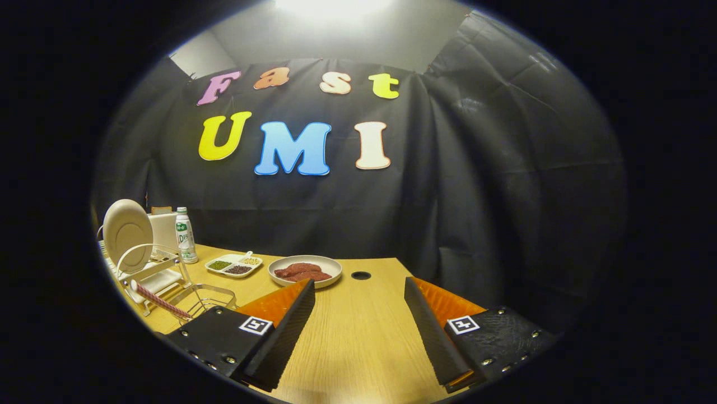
Is the spot at [479, 171] at a shallower depth than the spot at [438, 279]? Return a boolean. True
distance from camera to the spot at [438, 209]? The spot at [438, 209] sits about 31.2 inches away.
How far into the scene is the spot at [422, 194], counting from the camera? The spot at [422, 194] sits about 31.7 inches away.
Quick check: how far is the spot at [327, 269] from the spot at [422, 194]? Around 22.0 inches.
Which one's further back, the spot at [320, 82] or the spot at [327, 269]? The spot at [320, 82] is deeper.
Let me know the depth of the spot at [394, 238]. The camera is 31.3 inches from the spot at [394, 238].
